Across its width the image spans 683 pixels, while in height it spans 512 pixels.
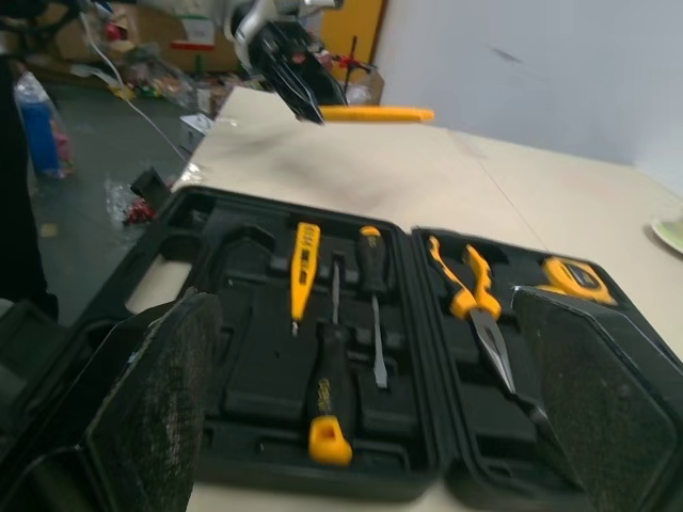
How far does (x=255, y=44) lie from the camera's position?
389 mm

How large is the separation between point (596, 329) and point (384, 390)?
0.169 m

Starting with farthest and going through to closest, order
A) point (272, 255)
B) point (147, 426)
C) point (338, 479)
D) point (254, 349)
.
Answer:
1. point (272, 255)
2. point (254, 349)
3. point (338, 479)
4. point (147, 426)

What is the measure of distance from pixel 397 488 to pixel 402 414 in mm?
40

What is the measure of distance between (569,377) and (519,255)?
0.316 meters

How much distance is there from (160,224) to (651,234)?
0.599 m

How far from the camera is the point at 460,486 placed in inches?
7.72

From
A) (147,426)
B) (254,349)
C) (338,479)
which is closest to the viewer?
(147,426)

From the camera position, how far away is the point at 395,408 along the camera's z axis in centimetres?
21.9

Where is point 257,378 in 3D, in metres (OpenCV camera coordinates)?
(-0.044, 0.061, 0.216)

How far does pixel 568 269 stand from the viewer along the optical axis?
36.0 cm

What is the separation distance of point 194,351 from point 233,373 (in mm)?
143

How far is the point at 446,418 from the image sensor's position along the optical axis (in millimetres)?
213

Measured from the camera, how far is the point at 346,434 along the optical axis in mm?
199

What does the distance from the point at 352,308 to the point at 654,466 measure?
0.728 ft

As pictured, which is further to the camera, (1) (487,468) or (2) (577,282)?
(2) (577,282)

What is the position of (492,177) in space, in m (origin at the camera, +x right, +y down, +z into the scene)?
(0.214, -0.117, 0.603)

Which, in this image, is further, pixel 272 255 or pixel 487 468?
pixel 272 255

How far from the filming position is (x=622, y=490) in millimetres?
63

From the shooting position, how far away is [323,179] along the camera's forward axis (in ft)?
1.521

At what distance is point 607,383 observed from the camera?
0.066 meters

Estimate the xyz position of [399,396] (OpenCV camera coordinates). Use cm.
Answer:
(3.0, 7.4, 22.5)
